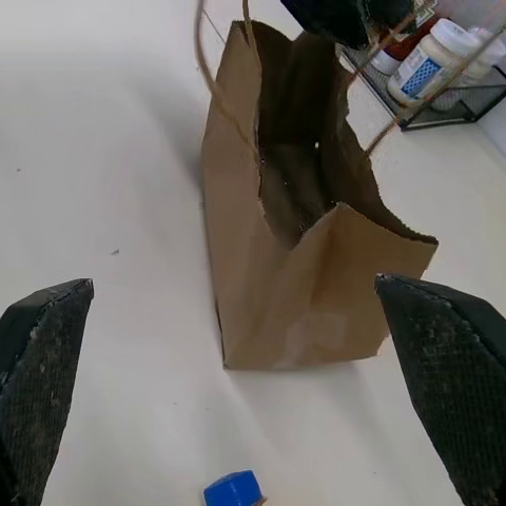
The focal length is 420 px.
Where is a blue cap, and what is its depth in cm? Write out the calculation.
Location: (232, 489)
Edge pixels: (207, 488), (259, 488)
Apparent span = 259 - 207 = 52 px
True span ≈ 2.9 cm
Depth = focal length * true span / apparent span = 420 * 2.9 / 52 = 23.4 cm
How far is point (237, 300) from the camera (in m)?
0.261
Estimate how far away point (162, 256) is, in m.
0.310
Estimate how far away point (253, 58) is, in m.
0.251
